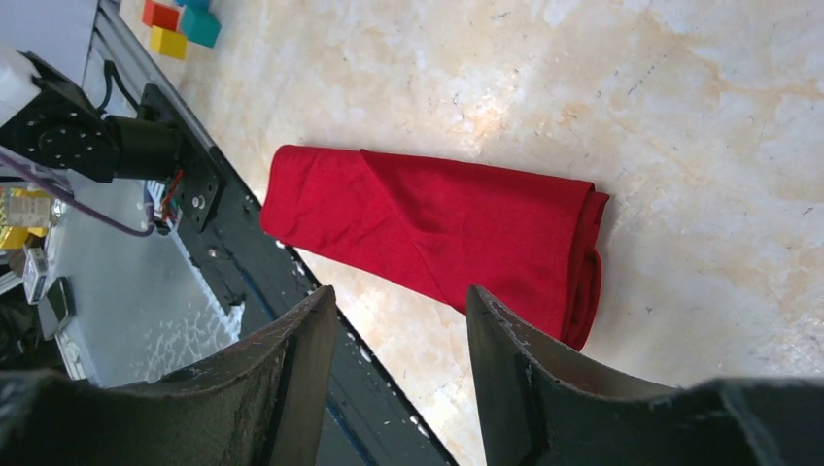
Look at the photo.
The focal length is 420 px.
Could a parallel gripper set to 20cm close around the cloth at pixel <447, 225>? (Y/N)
Y

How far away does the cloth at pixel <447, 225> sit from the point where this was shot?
24.1cm

